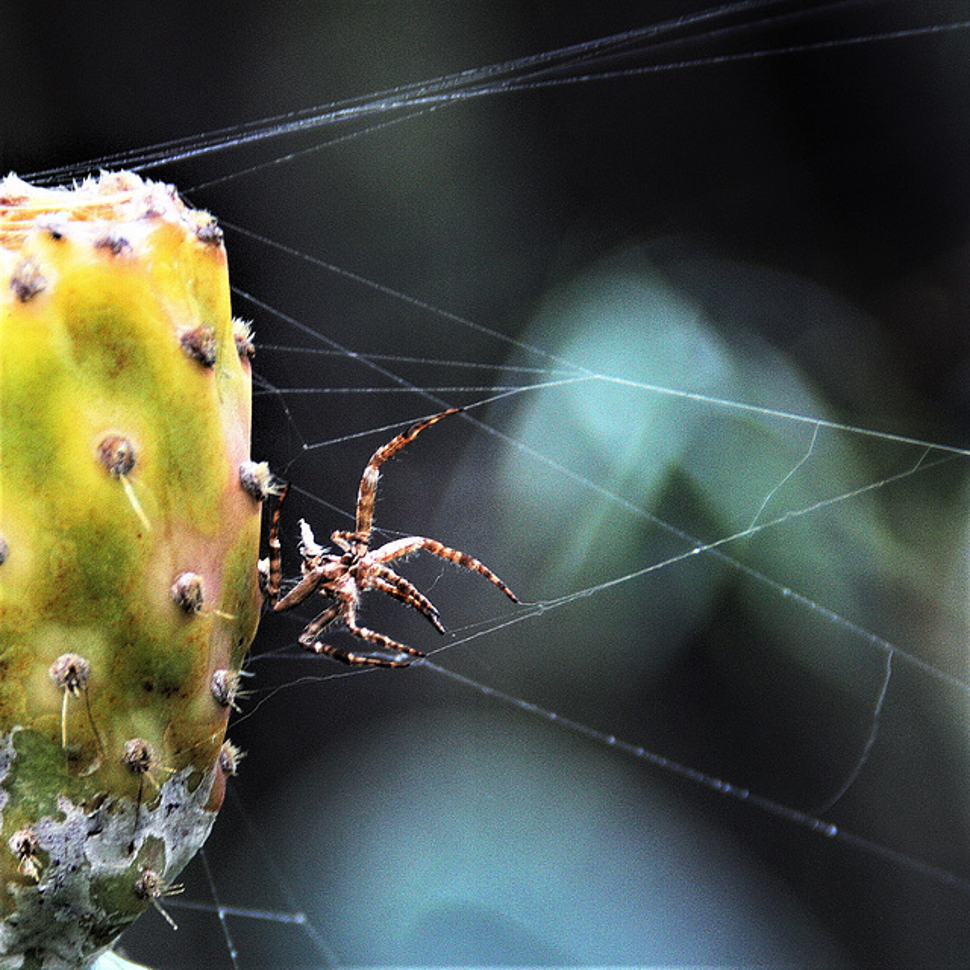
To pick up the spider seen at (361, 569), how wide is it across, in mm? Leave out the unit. 28
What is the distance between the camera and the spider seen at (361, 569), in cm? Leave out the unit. 13.5
